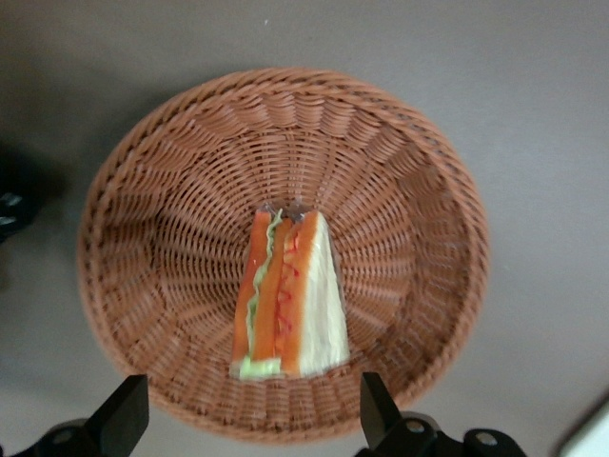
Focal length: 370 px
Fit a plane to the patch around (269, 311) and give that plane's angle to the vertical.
41 degrees.
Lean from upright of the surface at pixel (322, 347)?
23 degrees.
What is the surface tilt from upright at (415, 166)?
54 degrees.
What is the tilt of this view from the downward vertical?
16 degrees.
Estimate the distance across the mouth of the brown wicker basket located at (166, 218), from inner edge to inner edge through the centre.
26.4 cm.
